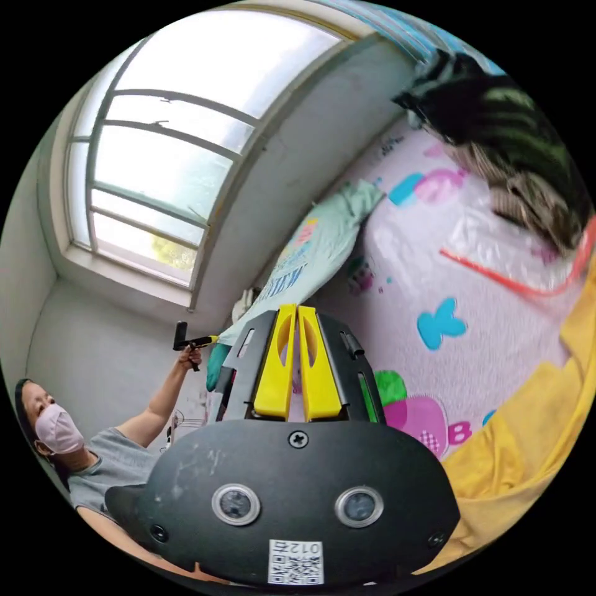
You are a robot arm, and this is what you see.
The camera depth at the spot at <169, 192> is 99 cm.
Measured from the camera, the spot at <424, 359> is 30 cm away.
Of the spot at <322, 400> and the spot at <191, 230>, the camera is closer to the spot at <322, 400>.
Measured from the camera, the spot at <280, 221> is 110 cm away.
